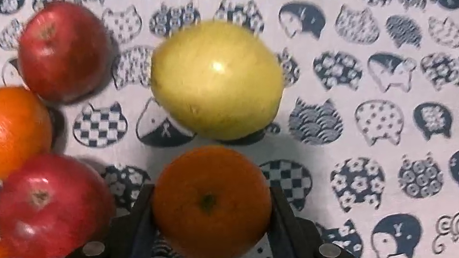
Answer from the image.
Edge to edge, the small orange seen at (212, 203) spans 0.04 m.
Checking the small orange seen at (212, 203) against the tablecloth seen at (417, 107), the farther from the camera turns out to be the tablecloth.
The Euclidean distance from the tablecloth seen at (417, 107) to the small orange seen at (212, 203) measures 0.20 m.
